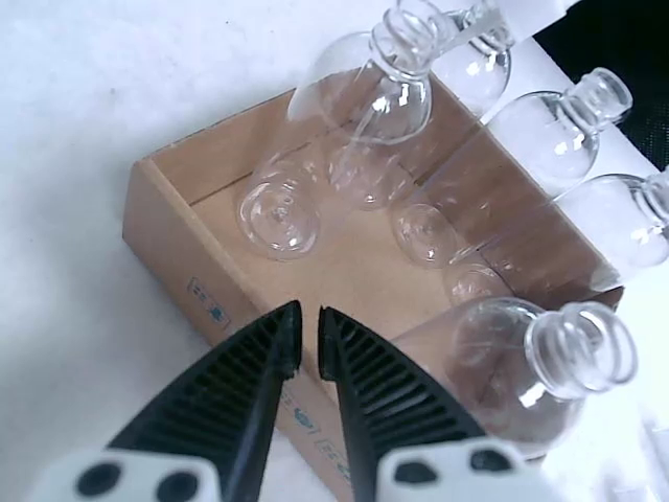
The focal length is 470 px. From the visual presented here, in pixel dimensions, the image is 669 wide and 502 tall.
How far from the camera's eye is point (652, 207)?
17.1 centimetres

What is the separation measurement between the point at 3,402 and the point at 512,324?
156mm

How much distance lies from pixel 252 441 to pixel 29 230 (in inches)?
5.49

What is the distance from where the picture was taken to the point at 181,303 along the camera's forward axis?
18.3 centimetres

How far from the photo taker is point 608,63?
56.3 centimetres

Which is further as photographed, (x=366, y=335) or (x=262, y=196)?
(x=262, y=196)

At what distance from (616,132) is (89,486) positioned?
443mm

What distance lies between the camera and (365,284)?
0.227 metres

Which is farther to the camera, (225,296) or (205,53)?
(205,53)

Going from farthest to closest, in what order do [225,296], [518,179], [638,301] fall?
1. [638,301]
2. [518,179]
3. [225,296]

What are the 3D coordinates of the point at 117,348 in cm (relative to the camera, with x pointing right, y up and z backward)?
(-8.2, -3.5, -17.1)

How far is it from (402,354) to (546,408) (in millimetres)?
37

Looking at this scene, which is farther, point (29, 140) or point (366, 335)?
point (29, 140)

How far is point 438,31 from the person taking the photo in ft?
0.445

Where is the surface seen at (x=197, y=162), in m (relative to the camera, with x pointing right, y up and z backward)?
(-0.056, 0.034, -0.181)

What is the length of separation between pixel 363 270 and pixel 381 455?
0.152 metres

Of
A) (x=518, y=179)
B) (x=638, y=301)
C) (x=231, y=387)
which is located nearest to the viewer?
(x=231, y=387)

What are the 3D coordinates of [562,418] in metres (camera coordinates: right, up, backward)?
(0.053, -0.041, -0.116)

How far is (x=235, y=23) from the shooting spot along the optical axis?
0.879 feet

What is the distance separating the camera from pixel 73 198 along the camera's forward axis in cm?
18.7

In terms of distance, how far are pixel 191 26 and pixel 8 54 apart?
89 mm

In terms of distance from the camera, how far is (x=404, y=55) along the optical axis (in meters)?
0.136

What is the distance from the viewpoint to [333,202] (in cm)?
24.1
